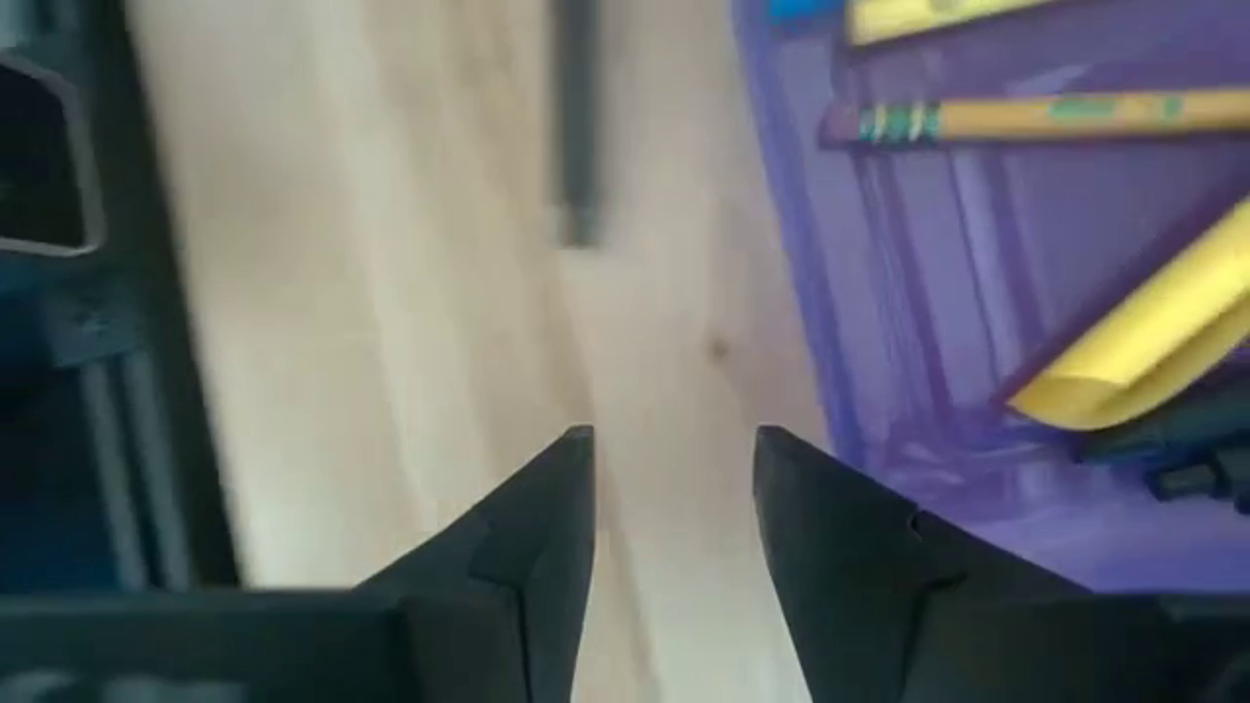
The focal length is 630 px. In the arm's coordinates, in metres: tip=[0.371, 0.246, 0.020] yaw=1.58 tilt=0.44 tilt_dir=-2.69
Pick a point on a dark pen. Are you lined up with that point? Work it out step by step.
Dark pen: at (1192, 454)
Where the gripper would land: (693, 446)
Error right in the image ≈ 0.087 m
Error up in the image ≈ 0.000 m
Image right, in the arm's axes = (cos(yaw), sin(yaw)) = (cos(1.58), sin(1.58)) = (-0.009, 1.000)
Image up, in the arm's axes = (-sin(yaw), cos(yaw)) = (-1.000, -0.009)
Move = error right × image right + error up × image up = 0.087 × (-0.009, 1.000) + 0.000 × (-1.000, -0.009) = (-0.001, 0.087) m
Goal = tip + move = (0.371, 0.246) + (-0.001, 0.087) = (0.370, 0.333) m
Length of the move = √((-0.001)² + 0.087²) = 0.087 m
Lined up (within 0.02 m)? 0.087 ≥ 0.02, so no
